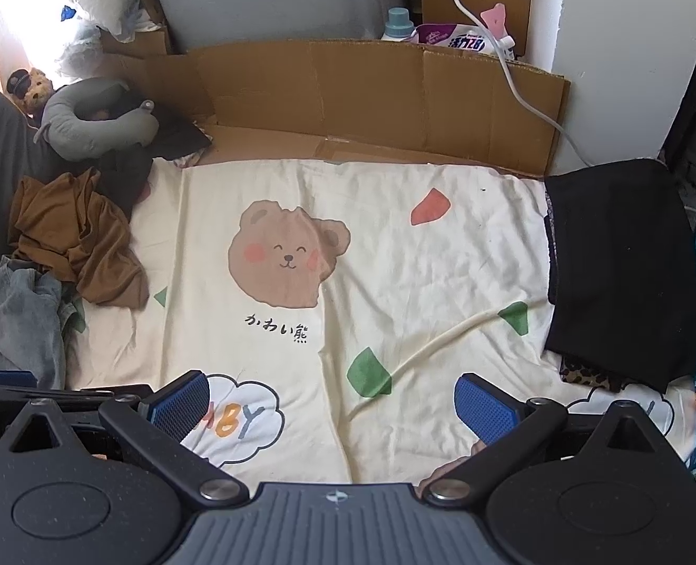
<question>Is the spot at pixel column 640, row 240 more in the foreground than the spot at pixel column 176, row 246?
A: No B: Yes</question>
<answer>B</answer>
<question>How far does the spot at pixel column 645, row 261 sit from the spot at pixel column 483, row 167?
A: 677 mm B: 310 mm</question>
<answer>B</answer>
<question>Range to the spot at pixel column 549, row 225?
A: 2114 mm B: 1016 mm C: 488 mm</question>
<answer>C</answer>
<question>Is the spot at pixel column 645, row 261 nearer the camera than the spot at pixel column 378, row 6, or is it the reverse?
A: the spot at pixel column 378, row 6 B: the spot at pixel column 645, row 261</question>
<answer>B</answer>
